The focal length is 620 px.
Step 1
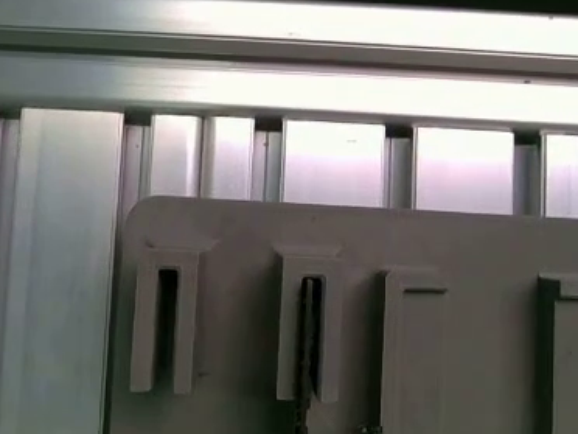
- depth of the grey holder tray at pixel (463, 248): 0.181 metres.
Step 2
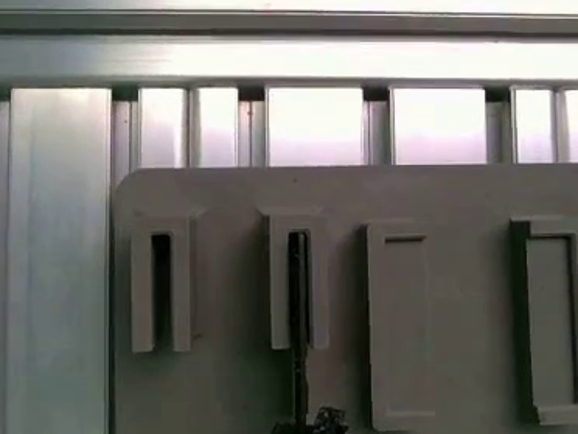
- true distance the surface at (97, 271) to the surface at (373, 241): 0.083 metres.
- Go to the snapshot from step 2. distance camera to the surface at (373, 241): 0.179 metres.
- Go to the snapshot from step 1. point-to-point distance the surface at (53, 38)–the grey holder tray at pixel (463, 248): 0.137 metres.
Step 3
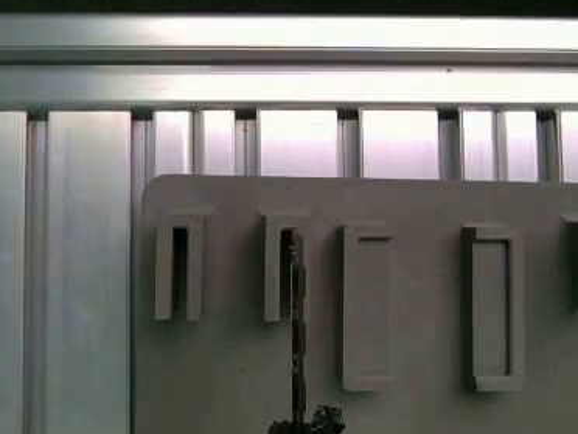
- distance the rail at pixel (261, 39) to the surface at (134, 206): 0.080 metres.
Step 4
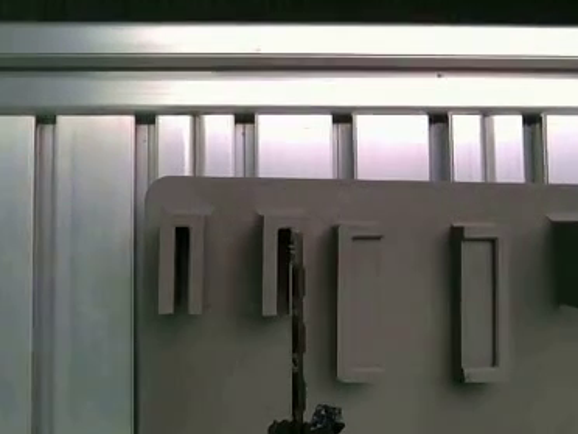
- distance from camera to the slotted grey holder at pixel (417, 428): 0.244 metres.
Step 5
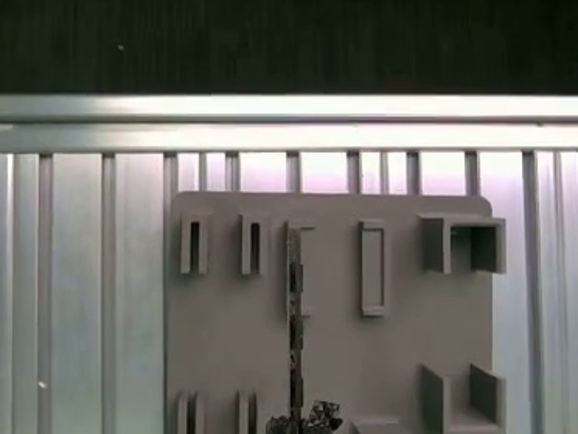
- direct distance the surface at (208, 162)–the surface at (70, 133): 0.090 metres.
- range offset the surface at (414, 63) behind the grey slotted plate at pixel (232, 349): 0.846 metres.
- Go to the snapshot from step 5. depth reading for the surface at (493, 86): 1.256 metres.
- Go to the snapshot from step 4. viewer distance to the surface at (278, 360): 0.240 metres.
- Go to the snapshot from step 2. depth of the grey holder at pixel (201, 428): 0.184 metres.
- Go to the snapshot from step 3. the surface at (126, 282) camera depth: 0.228 metres.
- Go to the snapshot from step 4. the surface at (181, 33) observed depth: 0.241 metres.
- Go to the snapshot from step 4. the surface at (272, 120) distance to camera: 0.245 metres.
